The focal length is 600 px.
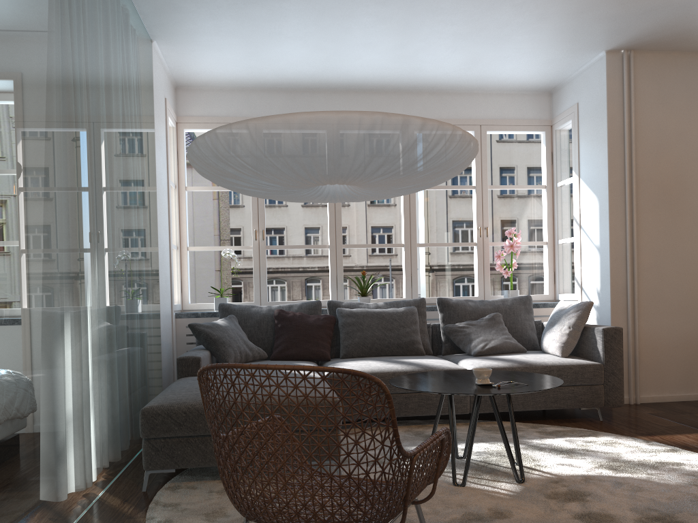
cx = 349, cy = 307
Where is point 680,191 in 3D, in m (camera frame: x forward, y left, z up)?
(4.83, -2.66, 0.93)

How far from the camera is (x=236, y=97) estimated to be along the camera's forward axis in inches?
211

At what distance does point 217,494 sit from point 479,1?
11.0 feet

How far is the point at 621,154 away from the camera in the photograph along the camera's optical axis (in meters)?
4.76

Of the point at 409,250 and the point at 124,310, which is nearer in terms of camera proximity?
the point at 124,310

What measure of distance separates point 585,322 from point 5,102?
378 cm

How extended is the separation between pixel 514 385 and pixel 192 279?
61119mm

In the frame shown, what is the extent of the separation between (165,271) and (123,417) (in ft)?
5.26

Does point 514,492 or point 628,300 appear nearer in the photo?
point 514,492

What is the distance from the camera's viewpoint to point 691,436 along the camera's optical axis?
145 inches

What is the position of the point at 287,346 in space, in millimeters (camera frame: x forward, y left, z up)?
(4537, 459, -298)

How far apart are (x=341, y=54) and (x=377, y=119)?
256 centimetres

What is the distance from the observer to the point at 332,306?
489 cm

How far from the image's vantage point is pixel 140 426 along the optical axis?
9.37 feet

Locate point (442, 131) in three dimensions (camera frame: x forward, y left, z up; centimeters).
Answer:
(257, -40, 75)

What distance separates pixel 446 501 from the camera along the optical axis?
259 cm

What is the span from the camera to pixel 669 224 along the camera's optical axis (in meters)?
4.82

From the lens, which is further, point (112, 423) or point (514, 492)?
point (112, 423)

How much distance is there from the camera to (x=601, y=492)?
2.66 meters

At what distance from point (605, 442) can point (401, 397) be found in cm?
126

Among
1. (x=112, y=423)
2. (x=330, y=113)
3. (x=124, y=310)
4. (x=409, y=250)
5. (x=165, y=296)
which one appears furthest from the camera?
(x=409, y=250)

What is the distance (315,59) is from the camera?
15.6 ft

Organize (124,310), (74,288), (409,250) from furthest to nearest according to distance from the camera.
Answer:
(409,250) > (124,310) > (74,288)
